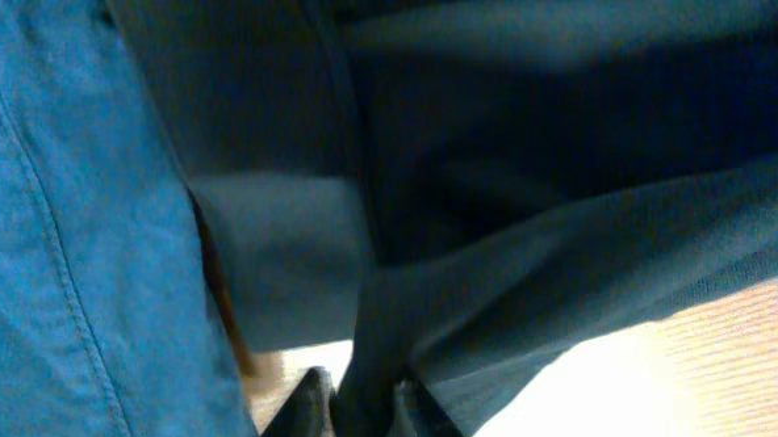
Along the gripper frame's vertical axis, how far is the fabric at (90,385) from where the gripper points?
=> 2.5 centimeters down.
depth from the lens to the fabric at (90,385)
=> 12.9 centimeters.
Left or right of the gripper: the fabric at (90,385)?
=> Left.
